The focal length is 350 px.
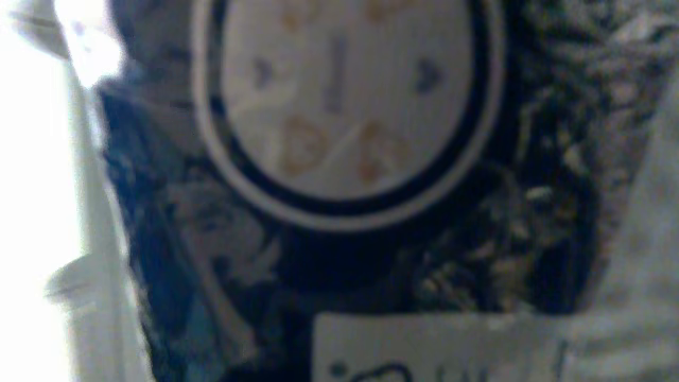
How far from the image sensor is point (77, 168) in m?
0.223

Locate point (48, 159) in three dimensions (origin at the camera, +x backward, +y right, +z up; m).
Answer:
(-0.212, -0.182, 0.020)

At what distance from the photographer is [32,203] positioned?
0.696 feet

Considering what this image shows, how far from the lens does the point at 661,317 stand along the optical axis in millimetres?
203

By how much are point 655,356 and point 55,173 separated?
389 mm

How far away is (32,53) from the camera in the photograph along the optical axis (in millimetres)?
199

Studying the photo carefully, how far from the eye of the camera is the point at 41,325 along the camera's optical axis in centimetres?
22.5

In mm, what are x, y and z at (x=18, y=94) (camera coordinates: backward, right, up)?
(-198, -187, 56)

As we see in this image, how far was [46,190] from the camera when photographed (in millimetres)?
216

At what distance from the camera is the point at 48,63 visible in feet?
0.670

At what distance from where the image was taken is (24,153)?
204mm

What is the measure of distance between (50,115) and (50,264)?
9.6 cm
